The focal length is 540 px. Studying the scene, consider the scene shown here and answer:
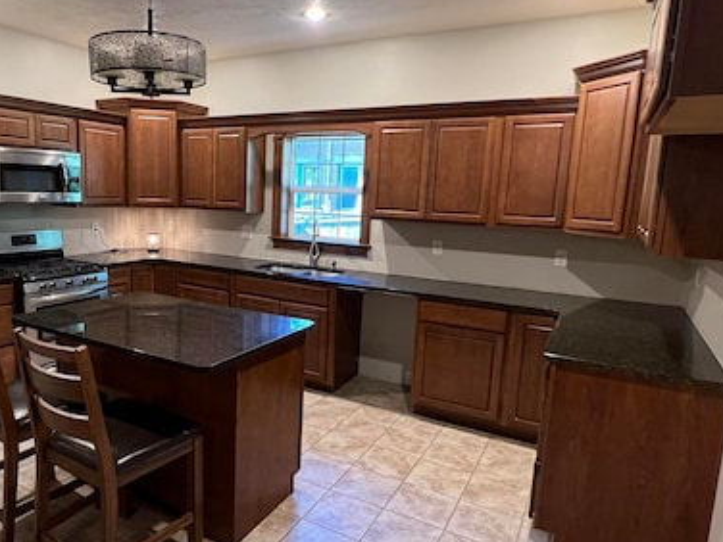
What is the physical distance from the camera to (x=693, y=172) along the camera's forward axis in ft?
8.05

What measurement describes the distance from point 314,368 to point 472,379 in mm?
1200

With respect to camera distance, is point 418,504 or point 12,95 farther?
point 12,95

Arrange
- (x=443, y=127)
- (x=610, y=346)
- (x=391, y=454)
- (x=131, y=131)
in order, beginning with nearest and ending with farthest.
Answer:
(x=610, y=346) < (x=391, y=454) < (x=443, y=127) < (x=131, y=131)

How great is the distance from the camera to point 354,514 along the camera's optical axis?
270cm

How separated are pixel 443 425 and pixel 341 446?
2.64 feet

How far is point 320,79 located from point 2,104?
254 centimetres

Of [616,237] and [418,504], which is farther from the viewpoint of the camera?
[616,237]

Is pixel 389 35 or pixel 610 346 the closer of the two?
pixel 610 346

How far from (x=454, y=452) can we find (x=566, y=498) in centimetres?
99

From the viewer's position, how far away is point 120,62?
90.7 inches

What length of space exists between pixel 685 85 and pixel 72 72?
4.76 metres

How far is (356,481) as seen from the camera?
118 inches

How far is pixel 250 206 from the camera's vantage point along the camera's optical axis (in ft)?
15.6

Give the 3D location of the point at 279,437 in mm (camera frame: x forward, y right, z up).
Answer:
(2594, -411, -807)

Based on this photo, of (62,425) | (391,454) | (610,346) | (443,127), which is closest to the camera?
(62,425)

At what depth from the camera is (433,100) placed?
4280 mm

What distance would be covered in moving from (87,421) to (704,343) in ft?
9.22

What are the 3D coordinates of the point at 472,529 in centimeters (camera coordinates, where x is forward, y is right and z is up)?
(268, 49, -122)

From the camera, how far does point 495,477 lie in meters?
3.19

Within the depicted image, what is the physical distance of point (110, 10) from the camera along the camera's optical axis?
11.6 feet

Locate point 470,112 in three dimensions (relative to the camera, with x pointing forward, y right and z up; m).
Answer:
(3.86, 0.70, 1.08)

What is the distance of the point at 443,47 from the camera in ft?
13.9
